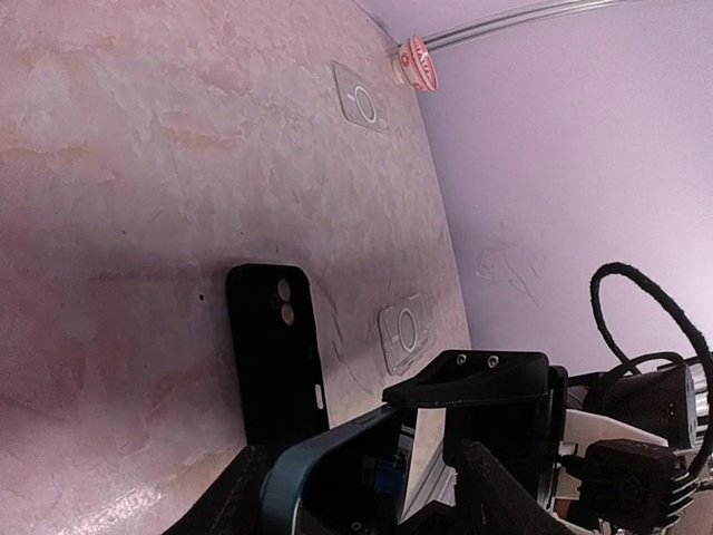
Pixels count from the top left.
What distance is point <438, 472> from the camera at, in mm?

497 millimetres

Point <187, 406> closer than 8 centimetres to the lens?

No

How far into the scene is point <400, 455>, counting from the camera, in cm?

14.9 centimetres

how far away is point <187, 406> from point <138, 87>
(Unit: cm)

18.3 centimetres

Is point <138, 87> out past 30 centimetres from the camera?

No

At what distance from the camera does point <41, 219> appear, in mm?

134 millimetres

